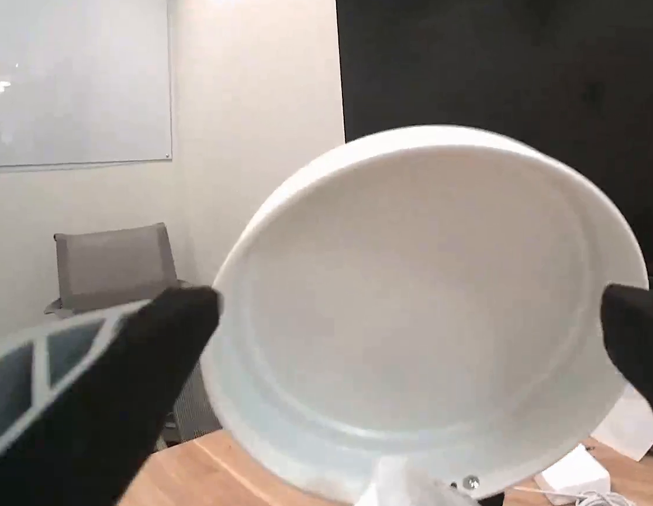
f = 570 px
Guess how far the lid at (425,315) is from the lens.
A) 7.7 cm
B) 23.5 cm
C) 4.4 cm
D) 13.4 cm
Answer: B) 23.5 cm
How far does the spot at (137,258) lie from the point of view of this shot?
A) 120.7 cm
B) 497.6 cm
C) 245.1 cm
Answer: C) 245.1 cm
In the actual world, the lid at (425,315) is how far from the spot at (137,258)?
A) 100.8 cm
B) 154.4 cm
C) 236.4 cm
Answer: C) 236.4 cm
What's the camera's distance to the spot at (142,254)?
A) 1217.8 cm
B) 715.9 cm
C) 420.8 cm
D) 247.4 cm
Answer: D) 247.4 cm
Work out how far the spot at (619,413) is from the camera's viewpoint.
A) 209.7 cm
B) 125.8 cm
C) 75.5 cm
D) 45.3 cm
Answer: C) 75.5 cm
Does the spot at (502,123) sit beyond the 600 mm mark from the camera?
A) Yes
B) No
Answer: A) Yes
